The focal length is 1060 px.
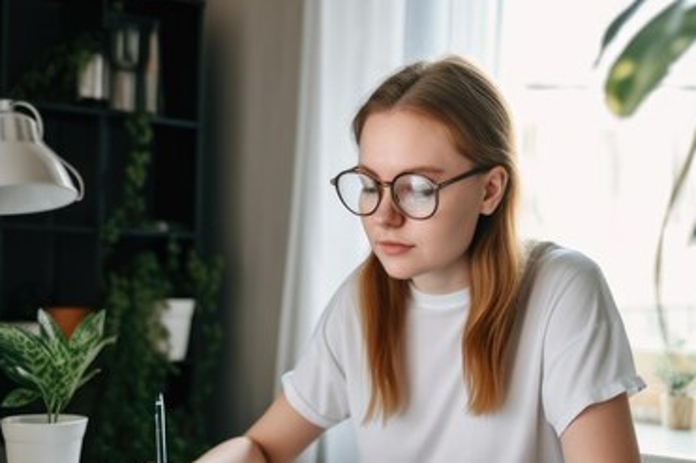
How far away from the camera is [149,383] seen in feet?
10.7

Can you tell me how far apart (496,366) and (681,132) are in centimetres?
149

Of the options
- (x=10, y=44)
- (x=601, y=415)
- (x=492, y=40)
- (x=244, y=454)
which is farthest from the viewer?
(x=10, y=44)

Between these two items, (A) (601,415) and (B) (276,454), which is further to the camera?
(B) (276,454)

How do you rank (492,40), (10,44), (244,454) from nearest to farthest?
1. (244,454)
2. (492,40)
3. (10,44)

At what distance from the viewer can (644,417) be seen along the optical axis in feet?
9.53

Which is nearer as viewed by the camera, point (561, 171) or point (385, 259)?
point (385, 259)

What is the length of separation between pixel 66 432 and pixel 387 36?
1.75 m

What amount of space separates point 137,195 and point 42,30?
62cm

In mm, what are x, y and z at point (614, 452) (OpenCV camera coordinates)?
(373, 310, 1447)

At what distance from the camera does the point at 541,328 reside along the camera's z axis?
5.46ft

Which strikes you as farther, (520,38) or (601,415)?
(520,38)

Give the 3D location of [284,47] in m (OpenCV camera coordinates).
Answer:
(-0.21, -0.60, 3.54)

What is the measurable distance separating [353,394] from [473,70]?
23.9 inches

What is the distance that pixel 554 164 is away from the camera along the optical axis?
122 inches

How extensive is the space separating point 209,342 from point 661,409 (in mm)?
1485

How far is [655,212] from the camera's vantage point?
2.96 meters

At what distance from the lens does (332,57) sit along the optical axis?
10.5 feet

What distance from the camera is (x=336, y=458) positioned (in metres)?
3.04

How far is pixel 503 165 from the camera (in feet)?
5.75

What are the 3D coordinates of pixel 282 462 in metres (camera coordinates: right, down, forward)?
(-0.12, 0.41, 1.89)

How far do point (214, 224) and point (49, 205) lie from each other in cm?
229

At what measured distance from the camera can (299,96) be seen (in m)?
3.42
